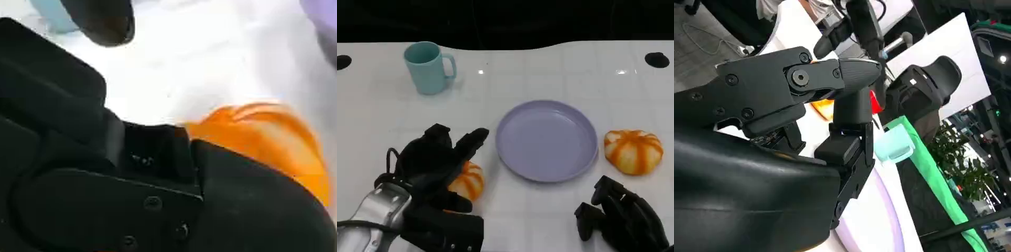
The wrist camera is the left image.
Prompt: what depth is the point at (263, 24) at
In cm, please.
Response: 33.5 cm

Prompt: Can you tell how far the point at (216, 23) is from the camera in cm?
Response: 36.2 cm

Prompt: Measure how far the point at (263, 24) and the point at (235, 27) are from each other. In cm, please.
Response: 2.1 cm

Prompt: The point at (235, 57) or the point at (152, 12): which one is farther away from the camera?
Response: the point at (152, 12)

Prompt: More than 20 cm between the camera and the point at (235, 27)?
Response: yes

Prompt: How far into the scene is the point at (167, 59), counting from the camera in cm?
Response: 33.9 cm

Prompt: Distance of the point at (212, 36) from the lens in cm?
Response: 34.6 cm

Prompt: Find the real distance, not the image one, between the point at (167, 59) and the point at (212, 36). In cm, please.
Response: 3.8 cm

